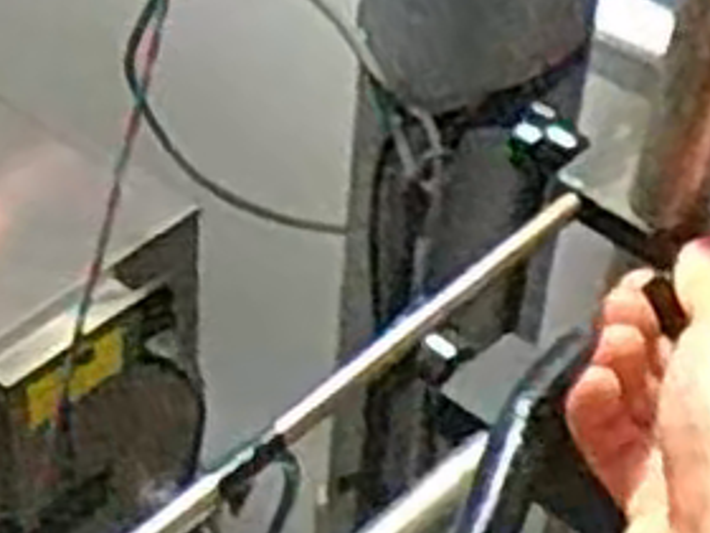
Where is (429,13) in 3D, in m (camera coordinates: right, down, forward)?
(0.035, -0.120, 0.837)

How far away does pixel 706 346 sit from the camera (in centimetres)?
44.6

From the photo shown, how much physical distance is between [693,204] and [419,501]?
5.60 inches

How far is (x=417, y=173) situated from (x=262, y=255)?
0.303 metres

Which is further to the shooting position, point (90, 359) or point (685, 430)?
point (90, 359)

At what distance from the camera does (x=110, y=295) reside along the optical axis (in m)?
1.120

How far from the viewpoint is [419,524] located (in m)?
0.585

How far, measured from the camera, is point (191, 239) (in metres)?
1.130

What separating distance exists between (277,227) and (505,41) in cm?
31.1

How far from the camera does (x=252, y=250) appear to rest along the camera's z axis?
112.6cm

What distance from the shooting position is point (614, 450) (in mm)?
498

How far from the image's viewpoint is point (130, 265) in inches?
44.30

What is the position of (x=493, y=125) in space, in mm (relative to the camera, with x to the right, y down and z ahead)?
(64, -66, 829)

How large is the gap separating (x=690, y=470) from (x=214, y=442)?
2.649 feet

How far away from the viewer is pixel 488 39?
844 mm

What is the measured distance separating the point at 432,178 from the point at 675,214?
318mm

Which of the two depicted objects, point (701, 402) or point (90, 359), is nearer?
point (701, 402)

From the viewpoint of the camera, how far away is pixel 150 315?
1139mm

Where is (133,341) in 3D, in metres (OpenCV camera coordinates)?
(-0.147, 0.050, 1.146)

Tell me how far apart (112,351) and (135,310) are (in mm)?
32
